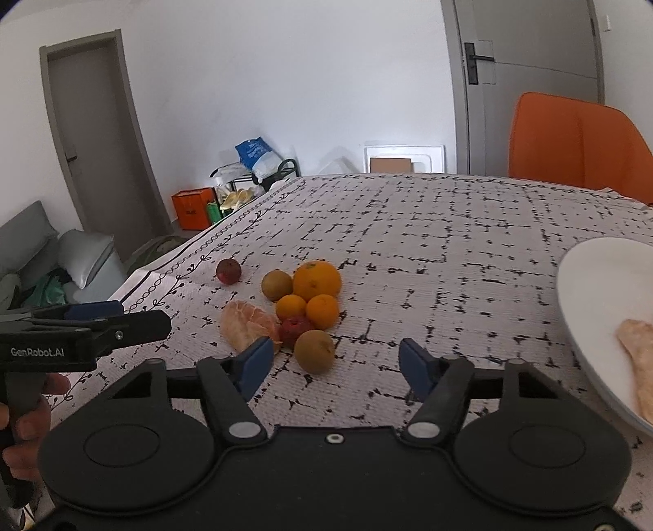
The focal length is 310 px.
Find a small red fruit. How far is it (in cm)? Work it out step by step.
Pixel: (295, 328)
Edge pixels: (281, 340), (305, 317)
Size in the image = sqrt((305 - 281)^2 + (340 - 317)^2) = 33 px
Real size ≈ 2.3 cm
Distance = focal length * real size / size in the image = 310 * 2.3 / 33 = 21.6 cm
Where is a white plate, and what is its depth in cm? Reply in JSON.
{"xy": [592, 302], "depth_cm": 16.9}
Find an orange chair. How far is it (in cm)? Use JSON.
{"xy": [571, 143], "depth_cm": 52.7}
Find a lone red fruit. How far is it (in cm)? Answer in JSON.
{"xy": [229, 271], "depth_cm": 28.3}
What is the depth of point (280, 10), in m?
1.32
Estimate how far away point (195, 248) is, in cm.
37.8
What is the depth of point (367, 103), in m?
1.53
